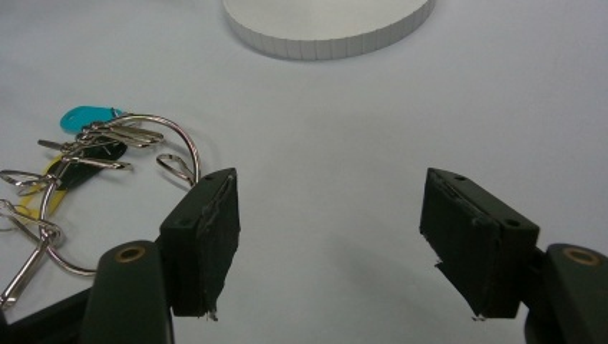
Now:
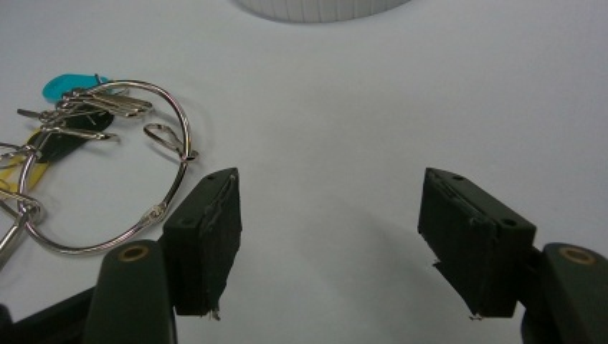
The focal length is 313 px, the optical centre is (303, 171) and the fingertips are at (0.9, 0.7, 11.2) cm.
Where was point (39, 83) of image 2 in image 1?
[56, 115]
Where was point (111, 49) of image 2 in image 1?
[123, 83]
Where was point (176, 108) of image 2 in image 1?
[186, 139]
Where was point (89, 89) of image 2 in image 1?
[107, 122]
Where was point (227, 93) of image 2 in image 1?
[232, 125]
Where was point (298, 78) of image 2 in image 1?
[299, 111]
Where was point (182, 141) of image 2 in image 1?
[192, 170]
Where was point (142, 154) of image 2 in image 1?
[154, 181]
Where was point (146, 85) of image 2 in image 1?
[158, 118]
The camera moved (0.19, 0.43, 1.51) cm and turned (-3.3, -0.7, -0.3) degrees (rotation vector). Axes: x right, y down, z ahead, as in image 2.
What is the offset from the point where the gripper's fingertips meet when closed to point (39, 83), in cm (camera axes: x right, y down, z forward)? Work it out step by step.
Match in image 1: (56, 115)
Lens distortion: small
Corrected for the turn = (56, 115) rotated by (3.3, 0.7, 0.3) degrees = (60, 96)
Shift in x = 60 - 39 = 21 px
Pixels from centre = 60 - 303 = -243 px
Depth = (focal length * move right - pixels from centre * move ahead) / shift = (313 * 0.19 - (-243) * 1.51) / 21 = (59.47 - (-366.93)) / 21 = 426.4 / 21 = 20.3 cm
Right of the camera ≈ -17.3 cm
Down from the camera ≈ -5.8 cm
From the fingertips = (right, down, depth) - fingertips = (-17.3, -5.8, 20.3) - (0.9, 0.7, 11.2) = (-18.2, -6.5, 9.1) cm
Between the fingers? no
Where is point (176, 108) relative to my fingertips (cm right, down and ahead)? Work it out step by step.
Match in image 1: (186, 139)
Lens distortion: small
Corrected for the turn = (186, 139) rotated by (3.3, 0.7, 0.3) degrees = (190, 120)
Shift in x = 190 - 176 = 14 px
Pixels from centre = 190 - 303 = -113 px
Depth = (focal length * move right - pixels from centre * move ahead) / shift = (313 * 0.19 - (-113) * 1.51) / 14 = (59.47 - (-170.63)) / 14 = 230.1 / 14 = 16.4 cm
Right of the camera = (x - centre x) * depth / focal length = (176 - 303) * 16.4 / 313 = -6.7 cm
Down from the camera = (y - centre y) * depth / focal length = (108 - 171) * 16.4 / 313 = -3.3 cm
From the fingertips = (right, down, depth) - fingertips = (-6.7, -3.3, 16.4) - (0.9, 0.7, 11.2) = (-7.6, -4.0, 5.2) cm
Between the fingers? no
